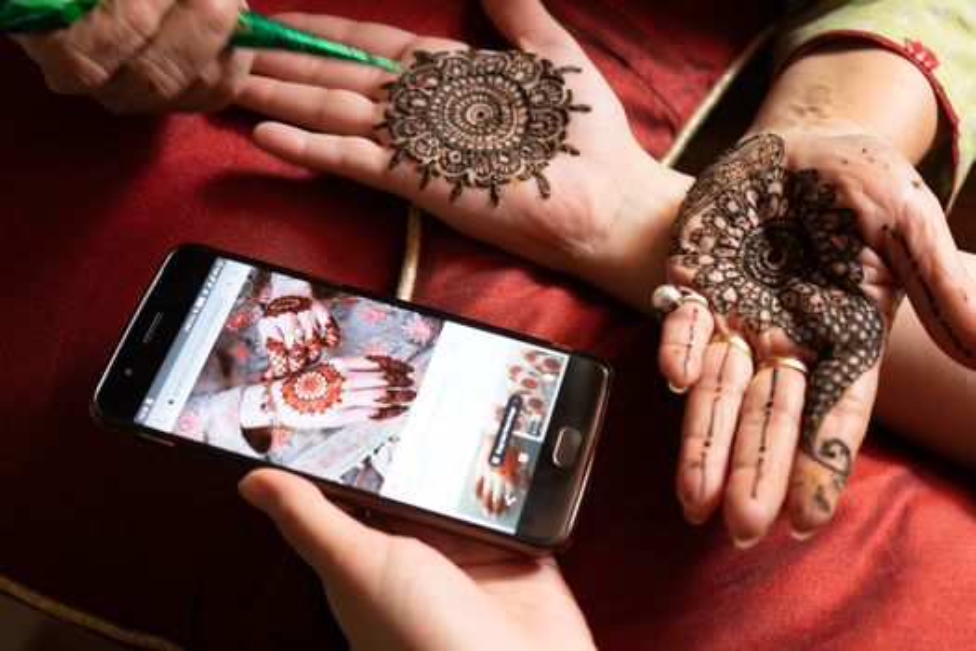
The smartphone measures 6.3 cm across.
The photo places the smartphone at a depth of 38.7 cm.
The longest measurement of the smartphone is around 14.8 cm.
